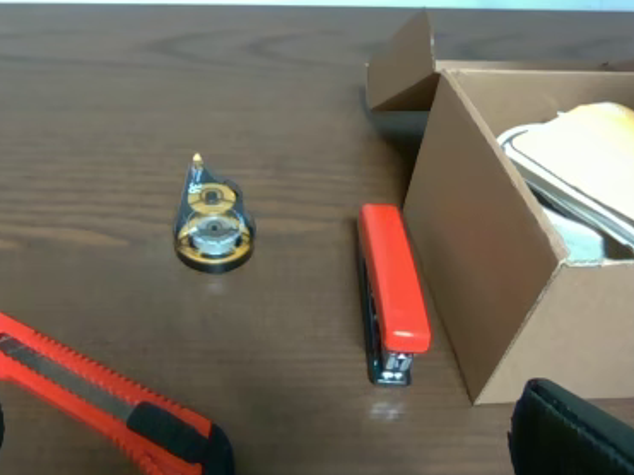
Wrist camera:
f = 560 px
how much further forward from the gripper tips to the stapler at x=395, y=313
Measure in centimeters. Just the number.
12.5

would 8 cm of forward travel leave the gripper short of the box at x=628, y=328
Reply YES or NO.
YES

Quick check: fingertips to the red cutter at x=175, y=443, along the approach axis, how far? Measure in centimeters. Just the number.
8.8

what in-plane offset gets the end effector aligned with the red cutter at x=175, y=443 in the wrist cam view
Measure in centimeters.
left by 3.2 and down by 11.0

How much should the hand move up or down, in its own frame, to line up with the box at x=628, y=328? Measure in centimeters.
down by 6.6

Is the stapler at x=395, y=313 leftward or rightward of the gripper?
right

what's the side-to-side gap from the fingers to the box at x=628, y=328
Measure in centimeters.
right by 14.8

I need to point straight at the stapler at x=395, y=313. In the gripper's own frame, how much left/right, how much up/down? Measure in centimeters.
right by 6.1 and down by 7.3

